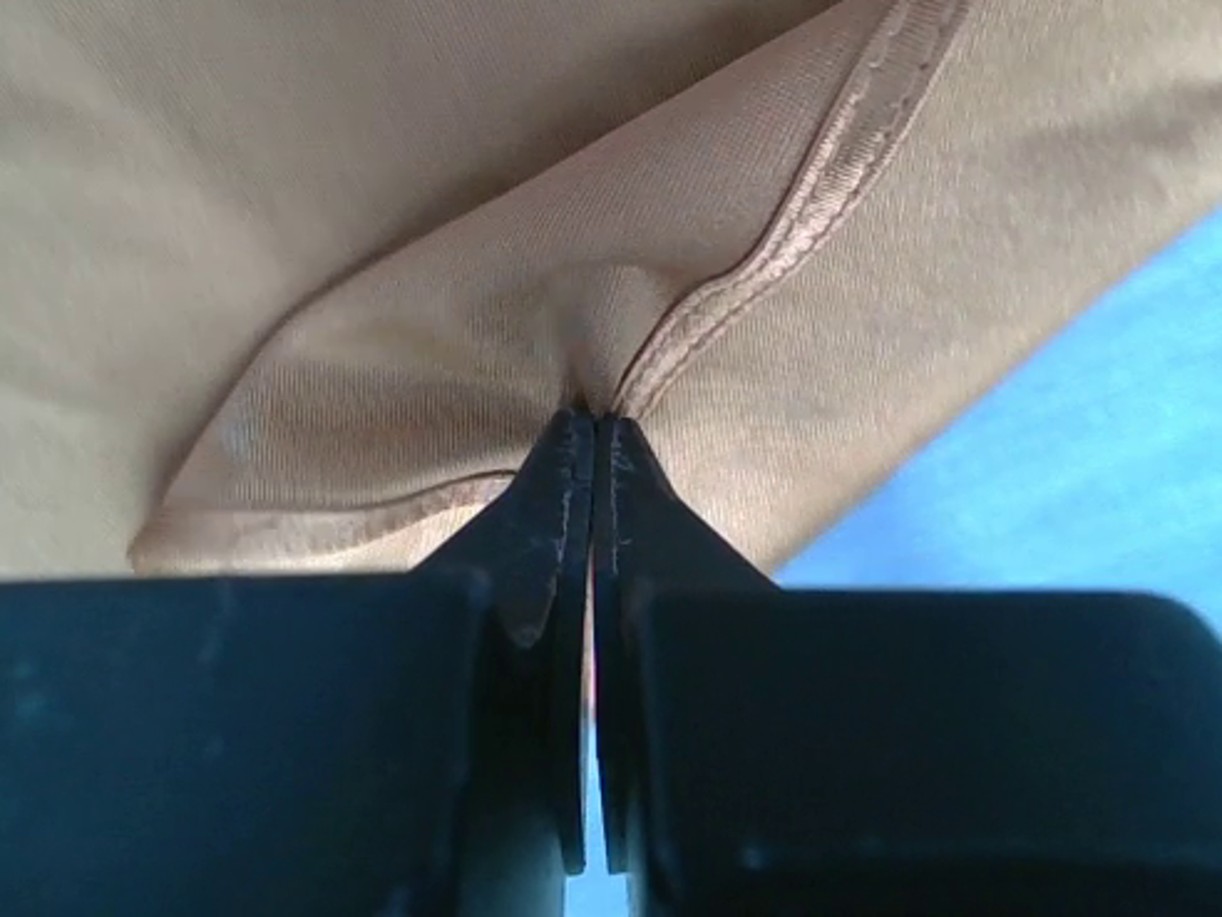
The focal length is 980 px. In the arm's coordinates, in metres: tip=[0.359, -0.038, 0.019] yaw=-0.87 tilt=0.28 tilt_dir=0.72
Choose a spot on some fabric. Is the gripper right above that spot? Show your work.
Fabric: pixel (217, 23)
Where the gripper would land: (597, 406)
Error right in the picture: about -0.046 m
Error up in the picture: about 0.063 m
Picture right, in the arm's axes = (cos(yaw), sin(yaw)) = (cos(-0.87), sin(-0.87)) = (0.645, -0.764)
Picture up, in the arm's axes = (-sin(yaw), cos(yaw)) = (0.764, 0.645)
Move = error right * picture right + error up * picture up = -0.046 * (0.645, -0.764) + 0.063 * (0.764, 0.645) = (0.018, 0.076) m
New position = tip + move = (0.359, -0.038) + (0.018, 0.076) = (0.377, 0.038) m
Length of the move = sqrt(0.018^2 + 0.076^2) = 0.078 m
Lined up (within 0.02 m)? 0.078 >= 0.02, so no
